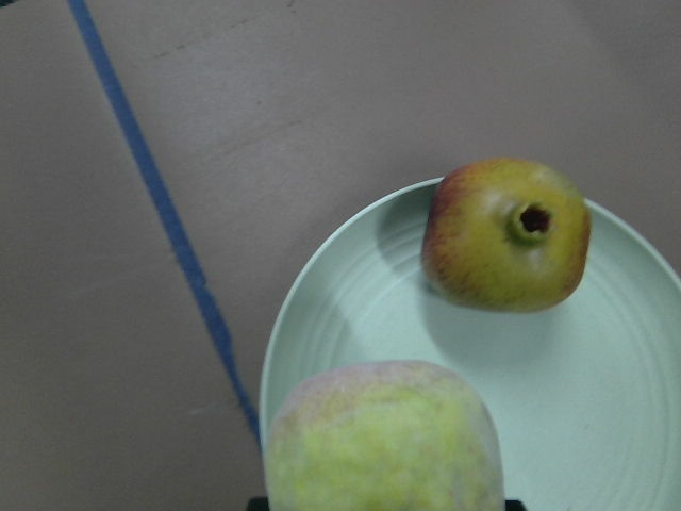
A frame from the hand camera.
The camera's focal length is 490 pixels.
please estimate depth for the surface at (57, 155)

Approximately 28.7 centimetres.

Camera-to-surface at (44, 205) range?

Approximately 27.9 centimetres.

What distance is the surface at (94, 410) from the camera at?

Approximately 25.2 centimetres.

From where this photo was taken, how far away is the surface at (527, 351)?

Approximately 26.2 centimetres.

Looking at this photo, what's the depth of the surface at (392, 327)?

Approximately 26.0 centimetres.

